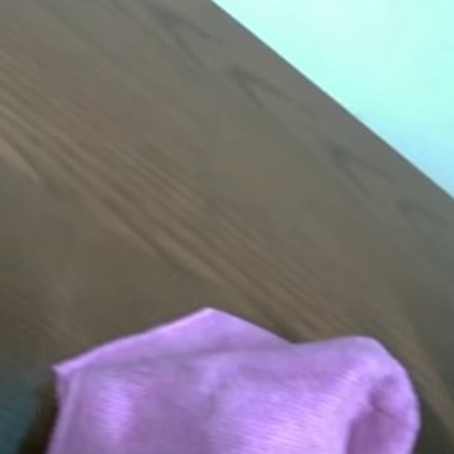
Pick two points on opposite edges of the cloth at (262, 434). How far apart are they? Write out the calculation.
Real size: about 14.6 cm
Edge pixels: (53, 434), (416, 434)
Size in the image = 416 - 53 = 363 px
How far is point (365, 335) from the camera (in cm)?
40.4
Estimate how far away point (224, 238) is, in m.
0.369
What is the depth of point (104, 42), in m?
0.416
